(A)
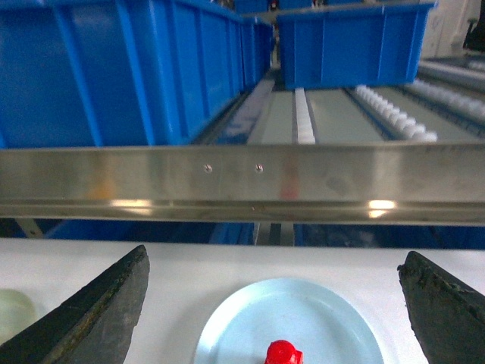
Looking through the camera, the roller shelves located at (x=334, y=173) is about 33.5 centimeters away.
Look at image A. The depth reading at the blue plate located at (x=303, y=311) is 35.3 centimeters.
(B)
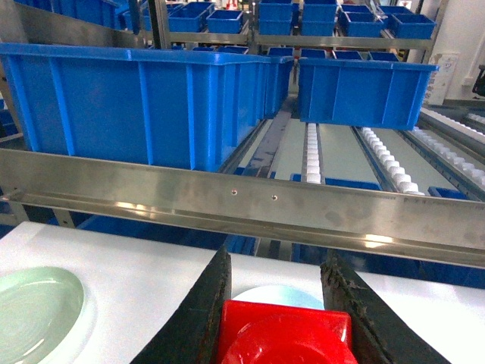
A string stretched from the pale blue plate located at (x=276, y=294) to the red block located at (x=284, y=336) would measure 41.0 centimeters.
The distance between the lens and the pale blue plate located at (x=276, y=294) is 45.4 centimeters.
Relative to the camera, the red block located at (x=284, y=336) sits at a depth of 6.5 centimeters.
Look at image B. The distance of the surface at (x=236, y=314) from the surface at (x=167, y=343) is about 2.1 centimeters.
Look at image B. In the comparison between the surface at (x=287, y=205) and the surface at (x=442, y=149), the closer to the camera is the surface at (x=287, y=205).
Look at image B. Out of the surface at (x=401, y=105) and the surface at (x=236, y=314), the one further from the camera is the surface at (x=401, y=105).
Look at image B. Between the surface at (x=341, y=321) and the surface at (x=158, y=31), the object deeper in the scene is the surface at (x=158, y=31).
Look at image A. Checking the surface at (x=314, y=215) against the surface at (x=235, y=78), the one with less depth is the surface at (x=314, y=215).
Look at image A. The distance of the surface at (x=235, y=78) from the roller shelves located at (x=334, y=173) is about 41.5 centimeters.
